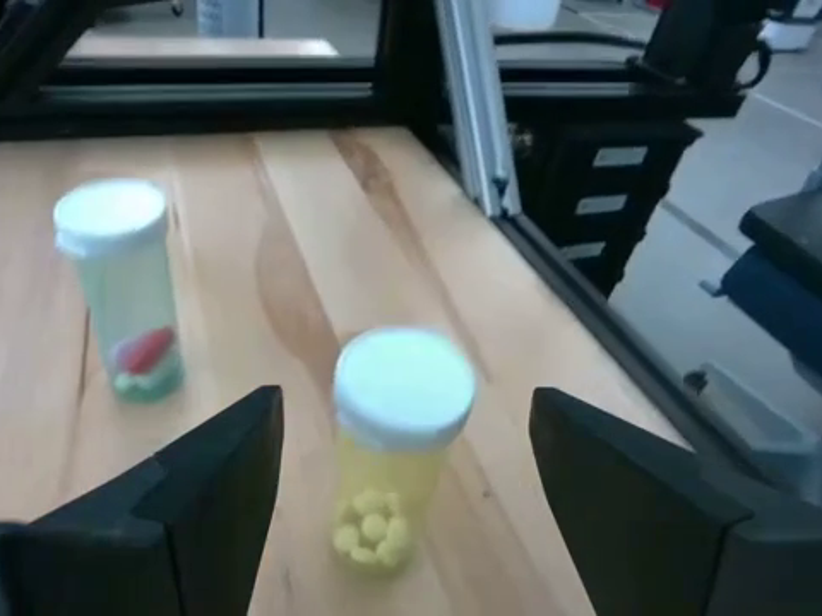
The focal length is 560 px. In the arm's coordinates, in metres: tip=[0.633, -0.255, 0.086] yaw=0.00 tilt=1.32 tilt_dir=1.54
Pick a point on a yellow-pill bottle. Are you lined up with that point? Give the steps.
Yellow-pill bottle: pixel (398, 449)
Going straight down, the gripper lands at: (410, 409)
Offset right in the image ≈ -0.003 m
Offset up in the image ≈ -0.011 m
Image right, in the arm's axes = (cos(yaw), sin(yaw)) = (cos(0.00), sin(0.00)) = (1.000, 0.000)
Image up, in the arm's axes = (-sin(yaw), cos(yaw)) = (0.000, 1.000)
Move = offset right × image right + offset up × image up = -0.003 × (1.000, 0.000) + (-0.011) × (0.000, 1.000) = (-0.003, -0.011) m
New position = tip + move = (0.633, -0.255) + (-0.003, -0.011) = (0.630, -0.266) m
Distance to move = √((-0.003)² + (-0.011)²) = 0.011 m
Lined up (within 0.02 m)? 0.011 < 0.02, so yes
